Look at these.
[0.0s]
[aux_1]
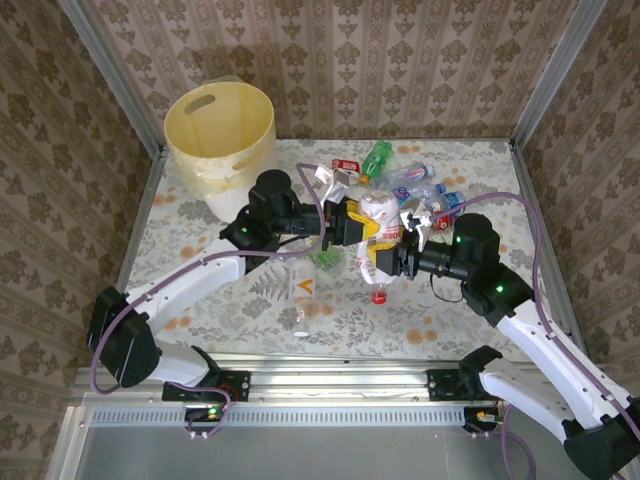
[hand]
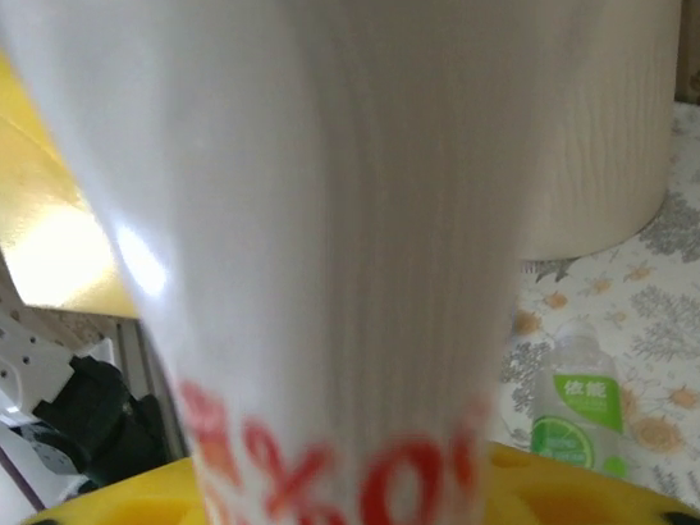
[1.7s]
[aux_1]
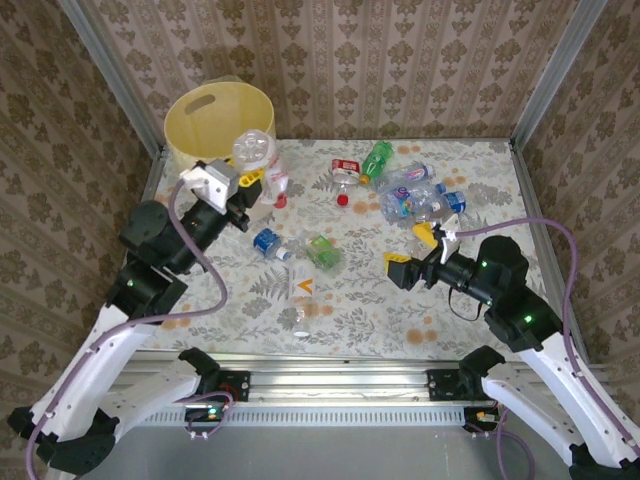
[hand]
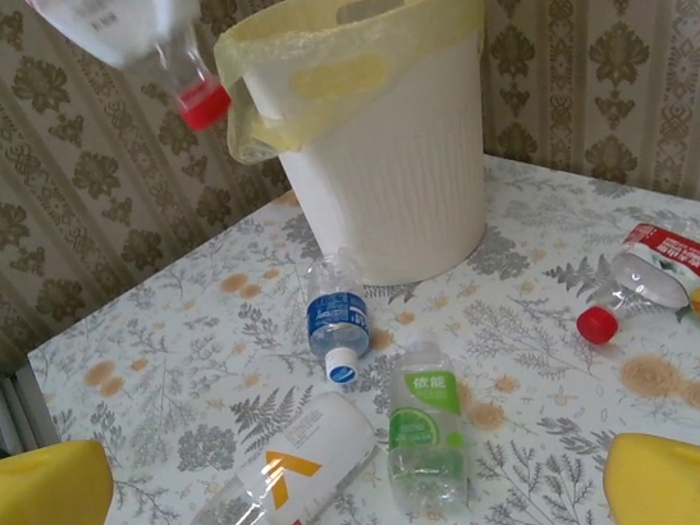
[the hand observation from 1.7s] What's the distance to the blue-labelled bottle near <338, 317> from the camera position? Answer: Approximately 49.3 cm
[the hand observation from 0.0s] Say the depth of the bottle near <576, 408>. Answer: Approximately 33.0 cm
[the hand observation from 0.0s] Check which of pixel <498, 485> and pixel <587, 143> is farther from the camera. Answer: Pixel <587, 143>
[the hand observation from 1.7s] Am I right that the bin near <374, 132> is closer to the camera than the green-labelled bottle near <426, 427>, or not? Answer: No
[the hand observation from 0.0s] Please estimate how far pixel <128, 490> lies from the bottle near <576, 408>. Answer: Approximately 32.5 cm
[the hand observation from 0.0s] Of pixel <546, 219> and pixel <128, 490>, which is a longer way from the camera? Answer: Pixel <546, 219>
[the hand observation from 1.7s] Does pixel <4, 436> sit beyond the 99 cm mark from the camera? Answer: No
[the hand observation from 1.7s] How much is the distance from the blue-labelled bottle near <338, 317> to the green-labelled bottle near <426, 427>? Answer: Approximately 15.3 cm
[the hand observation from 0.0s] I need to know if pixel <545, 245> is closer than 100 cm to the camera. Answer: Yes
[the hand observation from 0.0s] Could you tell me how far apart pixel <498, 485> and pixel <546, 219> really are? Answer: Approximately 44.9 cm
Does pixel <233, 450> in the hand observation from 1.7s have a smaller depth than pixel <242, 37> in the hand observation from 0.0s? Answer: No
